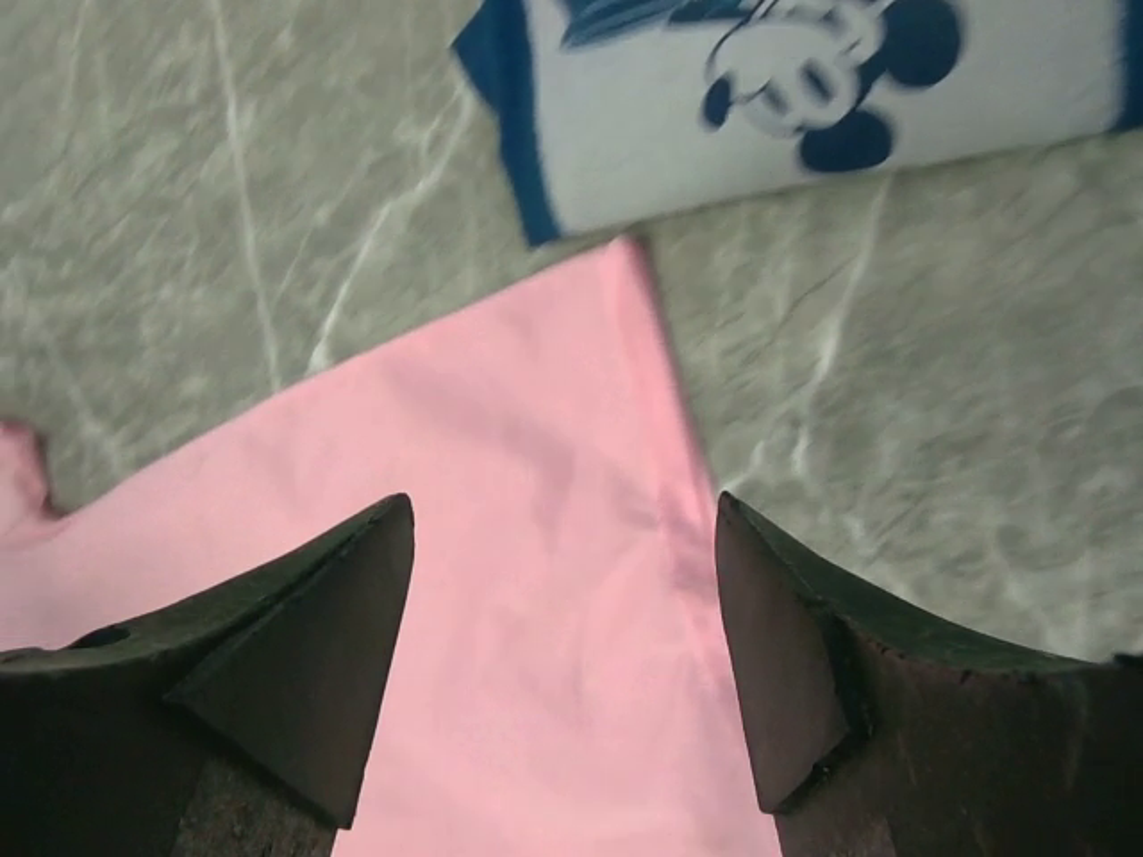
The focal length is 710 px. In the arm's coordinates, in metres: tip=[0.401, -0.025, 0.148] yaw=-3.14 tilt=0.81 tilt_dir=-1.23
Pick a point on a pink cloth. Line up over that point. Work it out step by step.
Pink cloth: at (561, 713)
Where the gripper would land: (690, 430)
Gap right in the image ≈ -0.054 m
Gap up in the image ≈ -0.129 m
Image right, in the arm's axes = (cos(yaw), sin(yaw)) = (cos(-3.14), sin(-3.14)) = (-1.000, -0.002)
Image up, in the arm's axes = (-sin(yaw), cos(yaw)) = (0.002, -1.000)
Move = gap right · image right + gap up · image up = -0.054 · (-1.000, -0.002) + (-0.129) · (0.002, -1.000) = (0.054, 0.129) m
New position = tip + move = (0.401, -0.025) + (0.054, 0.129) = (0.455, 0.104) m
Length of the move = √(0.054² + 0.129²) = 0.140 m
Lined up before moving (within 0.02 m)? 0.140 ≥ 0.02, so no
